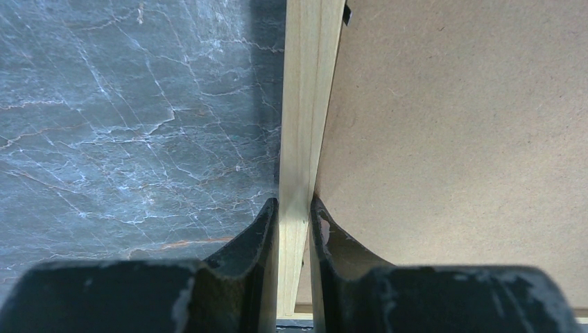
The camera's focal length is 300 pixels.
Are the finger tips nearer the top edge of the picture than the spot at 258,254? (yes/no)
yes
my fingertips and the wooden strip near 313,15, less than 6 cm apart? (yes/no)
no
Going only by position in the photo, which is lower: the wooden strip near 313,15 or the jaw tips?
the jaw tips
